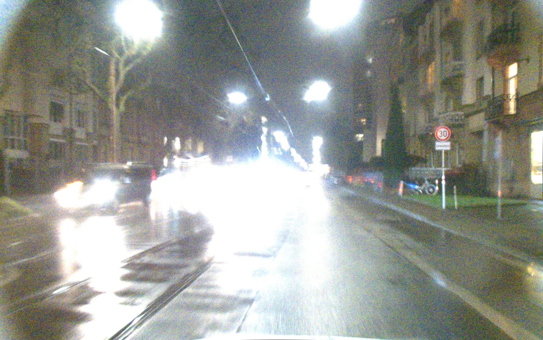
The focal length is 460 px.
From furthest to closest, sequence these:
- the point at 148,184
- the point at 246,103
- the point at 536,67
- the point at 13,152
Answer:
the point at 246,103, the point at 13,152, the point at 536,67, the point at 148,184

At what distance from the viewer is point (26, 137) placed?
34.2 meters

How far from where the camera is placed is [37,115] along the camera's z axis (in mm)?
34334

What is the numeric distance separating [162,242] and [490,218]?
10.9 m

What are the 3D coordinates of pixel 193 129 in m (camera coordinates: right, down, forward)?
(-8.33, -3.61, 46.38)

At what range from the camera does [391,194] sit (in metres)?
32.3

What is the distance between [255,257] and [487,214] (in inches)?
386

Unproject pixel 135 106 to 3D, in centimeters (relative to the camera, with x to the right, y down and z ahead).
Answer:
(-1659, -677, 5374)

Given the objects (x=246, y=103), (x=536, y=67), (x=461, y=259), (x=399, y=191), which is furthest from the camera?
(x=246, y=103)

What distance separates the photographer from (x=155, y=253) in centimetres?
868

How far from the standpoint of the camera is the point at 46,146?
3592cm

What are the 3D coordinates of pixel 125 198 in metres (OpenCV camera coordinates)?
(-5.57, 1.11, 16.94)

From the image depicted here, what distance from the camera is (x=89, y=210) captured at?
16289 mm

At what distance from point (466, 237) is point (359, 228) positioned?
289cm

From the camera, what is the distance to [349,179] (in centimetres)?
5918

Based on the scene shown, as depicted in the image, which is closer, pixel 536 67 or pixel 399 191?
pixel 536 67

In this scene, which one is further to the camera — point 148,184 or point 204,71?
point 204,71

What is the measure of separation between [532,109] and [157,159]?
46.7m

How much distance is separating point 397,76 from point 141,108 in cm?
3231

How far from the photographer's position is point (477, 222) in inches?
579

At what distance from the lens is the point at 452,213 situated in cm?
1704

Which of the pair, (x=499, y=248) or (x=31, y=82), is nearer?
(x=499, y=248)

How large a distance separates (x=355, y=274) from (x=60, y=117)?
36.8m
